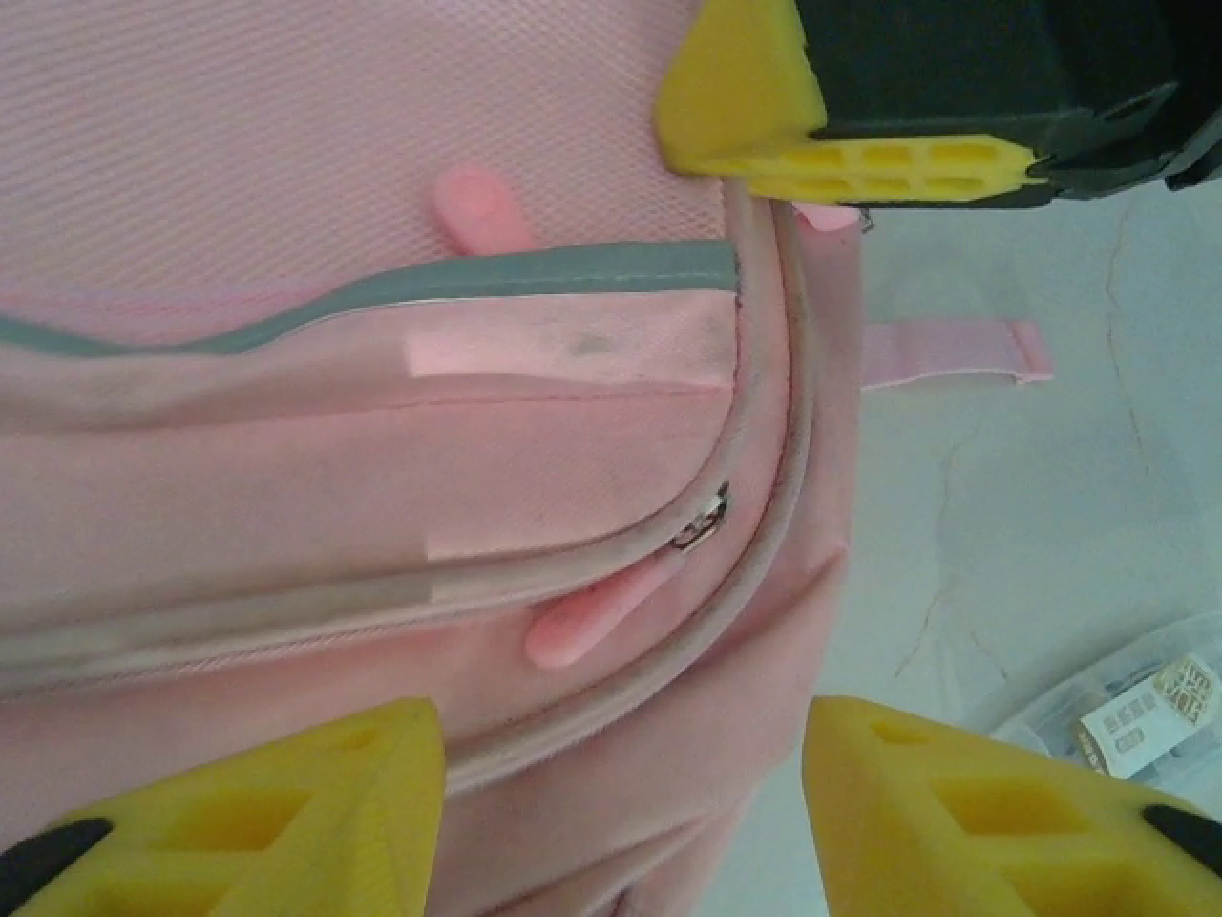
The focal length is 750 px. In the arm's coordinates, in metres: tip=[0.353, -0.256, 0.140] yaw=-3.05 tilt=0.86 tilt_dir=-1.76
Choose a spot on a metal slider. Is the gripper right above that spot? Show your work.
Metal slider: at (703, 518)
Where the gripper would land: (553, 740)
Offset right in the image ≈ 0.026 m
Offset up in the image ≈ 0.039 m
Image right, in the arm's axes = (cos(yaw), sin(yaw)) = (cos(-3.05), sin(-3.05)) = (-0.996, -0.091)
Image up, in the arm's axes = (-sin(yaw), cos(yaw)) = (0.091, -0.996)
Move = offset right · image right + offset up · image up = 0.026 · (-0.996, -0.091) + 0.039 · (0.091, -0.996) = (-0.022, -0.041) m
Target = tip + move = (0.353, -0.256) + (-0.022, -0.041) = (0.331, -0.297) m
Length of the move = √((-0.022)² + (-0.041)²) = 0.047 m
Lined up (within 0.02 m)? 0.047 ≥ 0.02, so no
